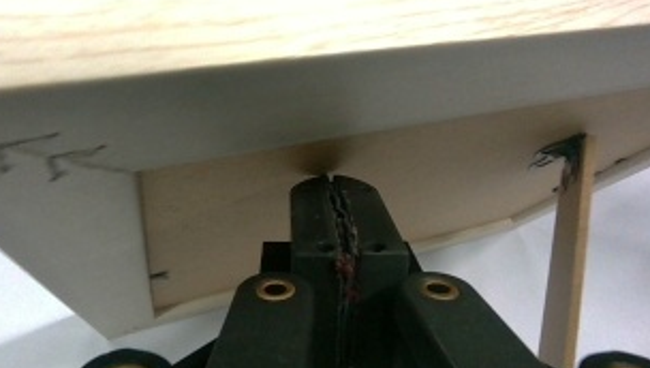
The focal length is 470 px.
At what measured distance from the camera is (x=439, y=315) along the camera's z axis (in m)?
0.065

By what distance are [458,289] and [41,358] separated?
0.655ft

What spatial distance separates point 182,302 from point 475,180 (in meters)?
0.140

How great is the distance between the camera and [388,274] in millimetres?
78

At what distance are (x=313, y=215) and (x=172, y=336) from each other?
0.155 metres

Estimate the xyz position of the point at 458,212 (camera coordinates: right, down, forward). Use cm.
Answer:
(6.5, 1.5, 23.5)

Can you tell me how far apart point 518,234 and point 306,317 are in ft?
0.873

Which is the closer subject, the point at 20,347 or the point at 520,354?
the point at 520,354

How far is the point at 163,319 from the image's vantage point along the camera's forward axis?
20.9cm

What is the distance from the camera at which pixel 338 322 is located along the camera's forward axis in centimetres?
7.9

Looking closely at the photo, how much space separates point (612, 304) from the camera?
27.4 centimetres

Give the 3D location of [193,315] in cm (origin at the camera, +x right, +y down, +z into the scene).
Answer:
(-6.4, 6.4, 21.8)

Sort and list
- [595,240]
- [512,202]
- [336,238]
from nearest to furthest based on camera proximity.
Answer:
[336,238], [512,202], [595,240]

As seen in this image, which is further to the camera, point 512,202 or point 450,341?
point 512,202

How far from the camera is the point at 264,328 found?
0.200 feet

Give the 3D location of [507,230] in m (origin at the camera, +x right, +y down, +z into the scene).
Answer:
(0.114, 0.029, 0.300)

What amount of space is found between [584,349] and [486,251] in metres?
0.070

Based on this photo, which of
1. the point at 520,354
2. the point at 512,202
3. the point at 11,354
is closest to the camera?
the point at 520,354

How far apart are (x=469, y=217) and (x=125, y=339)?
18.4 cm

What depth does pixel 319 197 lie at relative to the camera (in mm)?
97

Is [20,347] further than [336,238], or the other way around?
[20,347]

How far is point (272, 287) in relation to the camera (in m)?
0.072

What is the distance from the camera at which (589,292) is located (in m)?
0.278
